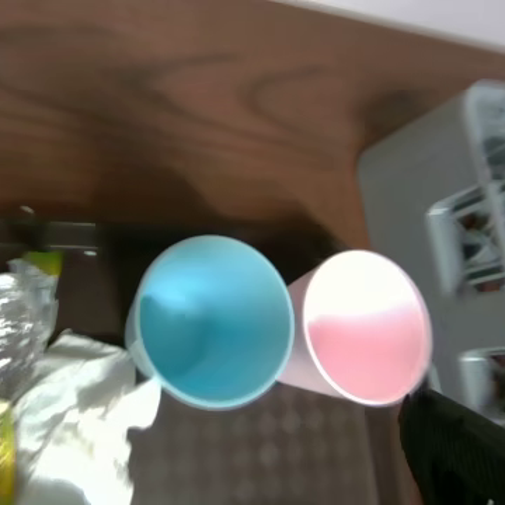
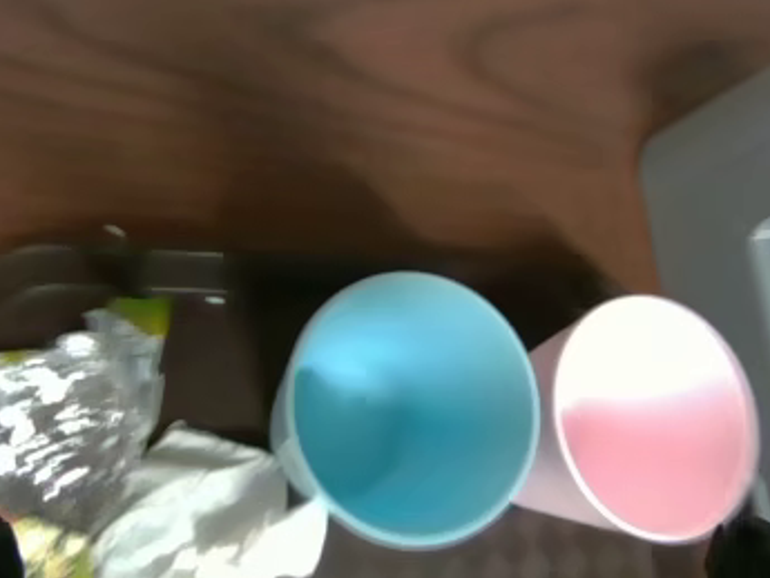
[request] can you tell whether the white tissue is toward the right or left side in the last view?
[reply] Left
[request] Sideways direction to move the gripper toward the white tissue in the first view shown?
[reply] Left
